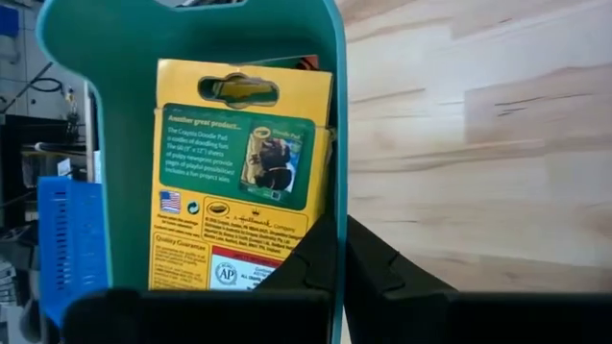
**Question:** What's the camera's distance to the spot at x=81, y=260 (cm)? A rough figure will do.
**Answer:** Depth: 36 cm.

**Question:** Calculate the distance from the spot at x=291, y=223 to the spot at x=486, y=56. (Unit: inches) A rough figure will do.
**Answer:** Roughly 9 in in a straight line.

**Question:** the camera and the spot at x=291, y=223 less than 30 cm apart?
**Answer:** Yes

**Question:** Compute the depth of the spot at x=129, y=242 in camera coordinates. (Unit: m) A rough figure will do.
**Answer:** I'd estimate 0.14 m.

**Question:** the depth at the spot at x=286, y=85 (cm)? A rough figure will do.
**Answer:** Close to 11 cm.

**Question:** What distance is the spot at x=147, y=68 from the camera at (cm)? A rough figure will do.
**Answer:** Around 14 cm.

